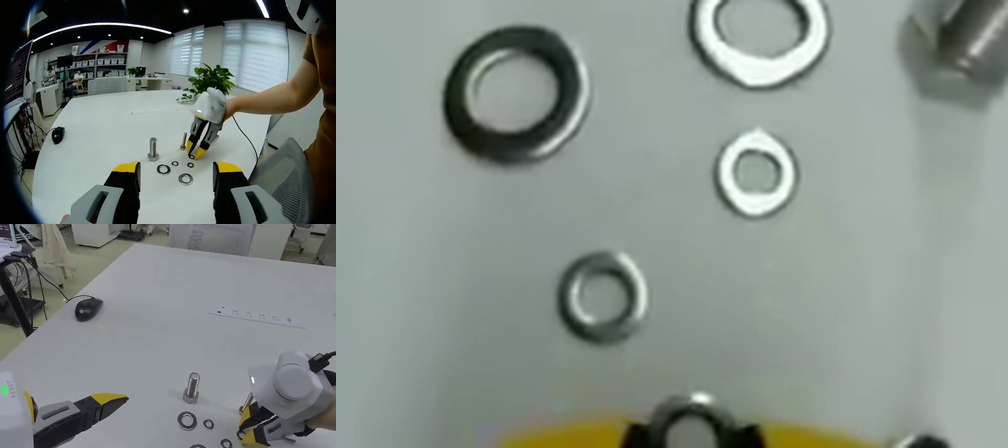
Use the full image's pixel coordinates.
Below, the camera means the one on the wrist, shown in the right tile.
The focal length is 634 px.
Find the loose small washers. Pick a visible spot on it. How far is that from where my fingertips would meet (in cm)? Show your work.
Where the fingertips would meet: pixel (686, 436), depth: about 12.5 cm
Loose small washers: pixel (603, 294), depth: about 13.2 cm
Forward = object depth - fingertip depth = 13.2 - 12.5 = 0.7 cm
Right of the fingertips: about -1.8 cm
Down from the fingertips: about -3.1 cm
Total distance = sqrt(forward^2 + right^2 + down^2) = sqrt(0.7^2 + (-1.8)^2 + (-3.1)^2) = 3.7 cm
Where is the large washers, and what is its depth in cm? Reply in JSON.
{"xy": [513, 91], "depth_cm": 14.9}
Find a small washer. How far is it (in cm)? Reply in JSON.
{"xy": [672, 446], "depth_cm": 12.0}
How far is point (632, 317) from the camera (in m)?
0.130
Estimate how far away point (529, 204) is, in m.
0.139
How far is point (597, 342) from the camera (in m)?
0.128
